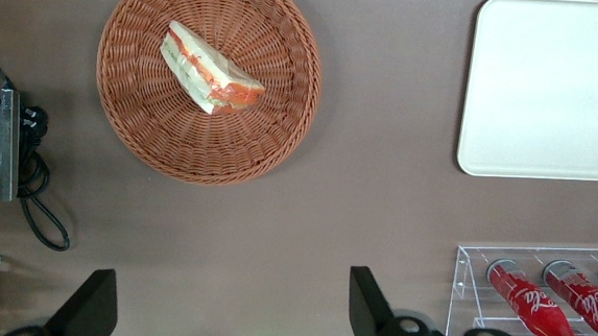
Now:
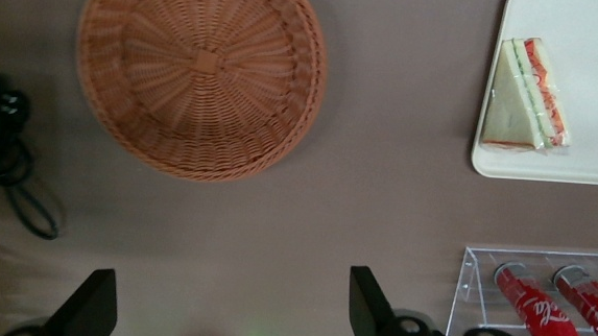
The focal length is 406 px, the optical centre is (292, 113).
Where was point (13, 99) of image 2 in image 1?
[33, 114]
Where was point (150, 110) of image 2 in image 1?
[161, 120]
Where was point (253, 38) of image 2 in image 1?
[254, 52]
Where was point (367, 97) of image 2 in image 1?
[359, 104]
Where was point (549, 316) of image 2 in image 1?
[539, 303]
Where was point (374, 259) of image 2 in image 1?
[372, 259]
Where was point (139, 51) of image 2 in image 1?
[151, 67]
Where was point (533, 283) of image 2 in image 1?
[523, 276]
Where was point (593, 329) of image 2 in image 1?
[582, 318]
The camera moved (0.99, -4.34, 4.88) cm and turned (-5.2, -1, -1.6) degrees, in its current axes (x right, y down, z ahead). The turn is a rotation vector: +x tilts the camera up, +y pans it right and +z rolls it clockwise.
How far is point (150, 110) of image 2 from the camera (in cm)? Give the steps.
Match in image 1: (161, 120)
Lens distortion: small
With the camera's turn undone = (161, 120) rotated by (5.2, 1, 1.6) degrees = (169, 80)
Parallax in y = 80 − 110 = -30 px
Pixels from centre = 80 − 113 = -33 px
Depth = (focal length × move down − pixels from centre × move ahead) ÷ parallax = (406 × (-4.34) − (-33) × 4.88) ÷ (-30) = (-1762.04 − (-161.04)) ÷ (-30) = -1601 ÷ (-30) = 53.4 cm
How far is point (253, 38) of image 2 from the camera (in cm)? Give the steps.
Match in image 1: (254, 52)
Lens distortion: small
With the camera's turn undone = (254, 52) rotated by (5.2, 1, 1.6) degrees = (263, 13)
Parallax in y = 13 − 38 = -25 px
Pixels from centre = 13 − 113 = -100 px
Depth = (focal length × move down − pixels from centre × move ahead) ÷ parallax = (406 × (-4.34) − (-100) × 4.88) ÷ (-25) = (-1762.04 − (-488)) ÷ (-25) = -1274.04 ÷ (-25) = 51.0 cm
